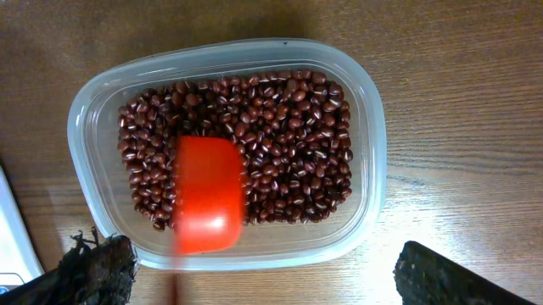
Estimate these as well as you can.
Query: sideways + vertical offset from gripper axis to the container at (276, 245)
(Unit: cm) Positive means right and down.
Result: 0.4, 4.6
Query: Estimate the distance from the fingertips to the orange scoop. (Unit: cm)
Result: 6.4
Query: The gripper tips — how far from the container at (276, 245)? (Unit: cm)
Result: 7.0
